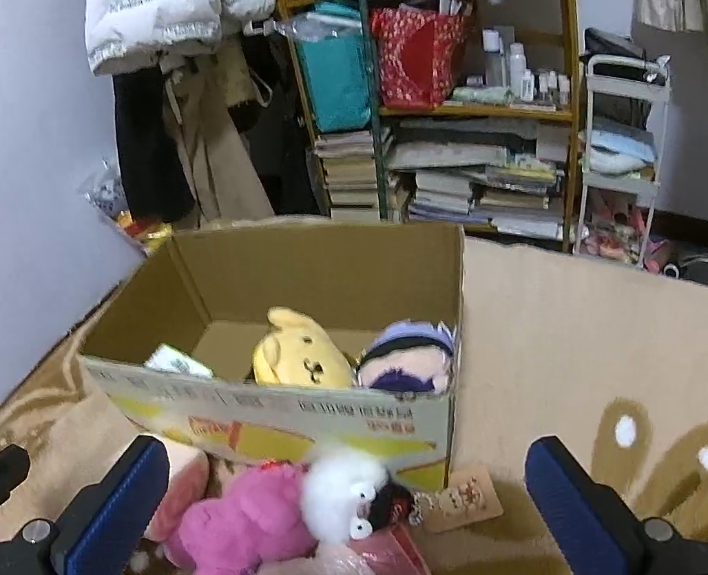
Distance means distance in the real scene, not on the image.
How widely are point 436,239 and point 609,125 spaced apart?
0.903 m

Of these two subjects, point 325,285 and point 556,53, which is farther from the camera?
point 556,53

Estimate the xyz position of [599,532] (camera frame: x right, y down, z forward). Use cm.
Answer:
(4.8, 4.6, 6.2)

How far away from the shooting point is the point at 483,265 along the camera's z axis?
437mm

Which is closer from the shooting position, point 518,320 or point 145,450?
point 145,450

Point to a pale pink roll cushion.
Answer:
[173,483]

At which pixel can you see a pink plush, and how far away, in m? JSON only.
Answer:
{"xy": [246, 525], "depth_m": 0.217}

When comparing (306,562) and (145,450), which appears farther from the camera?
(306,562)

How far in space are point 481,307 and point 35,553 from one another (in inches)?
14.97

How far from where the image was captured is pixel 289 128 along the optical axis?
1176 millimetres

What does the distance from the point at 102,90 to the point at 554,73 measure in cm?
127.2

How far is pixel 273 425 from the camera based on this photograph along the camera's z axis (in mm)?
225

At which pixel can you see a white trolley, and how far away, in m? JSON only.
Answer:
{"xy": [621, 157], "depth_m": 0.802}

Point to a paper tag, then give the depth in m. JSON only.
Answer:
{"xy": [463, 501], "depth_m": 0.241}

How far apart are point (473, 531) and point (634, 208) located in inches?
44.25

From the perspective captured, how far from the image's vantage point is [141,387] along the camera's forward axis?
23.5 centimetres

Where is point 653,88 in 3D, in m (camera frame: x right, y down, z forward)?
(0.624, -0.430, 0.654)

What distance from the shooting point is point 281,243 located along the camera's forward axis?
324 mm

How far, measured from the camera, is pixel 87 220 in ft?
3.634

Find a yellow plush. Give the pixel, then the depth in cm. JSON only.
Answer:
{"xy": [301, 353], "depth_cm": 28.1}

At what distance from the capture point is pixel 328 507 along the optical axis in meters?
0.214

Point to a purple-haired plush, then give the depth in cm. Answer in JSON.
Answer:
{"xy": [408, 360], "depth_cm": 25.7}

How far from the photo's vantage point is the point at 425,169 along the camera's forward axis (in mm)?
1074
